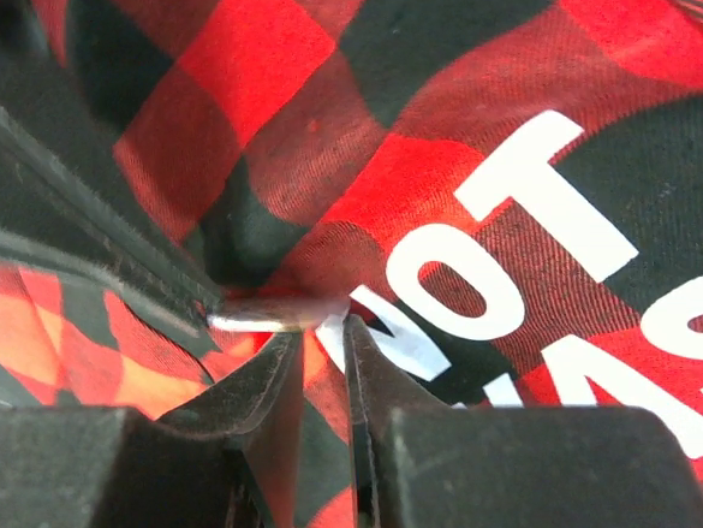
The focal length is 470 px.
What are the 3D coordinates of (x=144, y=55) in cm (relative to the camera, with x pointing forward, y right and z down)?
(13.2, -5.9, -5.9)

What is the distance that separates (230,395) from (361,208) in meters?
0.062

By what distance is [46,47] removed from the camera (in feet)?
0.258

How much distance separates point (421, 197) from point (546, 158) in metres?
0.031

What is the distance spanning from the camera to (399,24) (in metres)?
0.105

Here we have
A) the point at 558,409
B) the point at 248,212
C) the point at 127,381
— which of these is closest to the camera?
the point at 558,409

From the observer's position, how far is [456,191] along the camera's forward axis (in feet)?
0.374

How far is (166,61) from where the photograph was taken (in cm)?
13.1

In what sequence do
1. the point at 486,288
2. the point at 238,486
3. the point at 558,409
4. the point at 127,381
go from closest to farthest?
the point at 558,409
the point at 238,486
the point at 486,288
the point at 127,381

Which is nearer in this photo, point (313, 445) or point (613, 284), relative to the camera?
point (613, 284)

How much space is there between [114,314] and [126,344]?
0.013m

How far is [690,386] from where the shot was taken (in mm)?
100

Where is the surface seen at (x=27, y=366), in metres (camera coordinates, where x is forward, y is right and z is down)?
(0.212, -0.150, 0.047)

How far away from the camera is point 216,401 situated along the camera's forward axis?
0.265ft

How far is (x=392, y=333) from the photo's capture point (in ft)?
0.450

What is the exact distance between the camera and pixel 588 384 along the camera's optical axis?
0.112 meters

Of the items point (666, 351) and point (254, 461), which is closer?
point (254, 461)

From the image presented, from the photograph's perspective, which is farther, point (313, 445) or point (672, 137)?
point (313, 445)

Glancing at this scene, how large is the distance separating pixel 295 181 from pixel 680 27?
8.8 cm

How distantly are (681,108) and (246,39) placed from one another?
4.01 inches

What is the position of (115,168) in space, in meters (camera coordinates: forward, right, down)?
(0.093, -0.047, -0.019)

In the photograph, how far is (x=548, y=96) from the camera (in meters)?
0.094

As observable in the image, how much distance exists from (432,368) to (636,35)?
3.60 inches
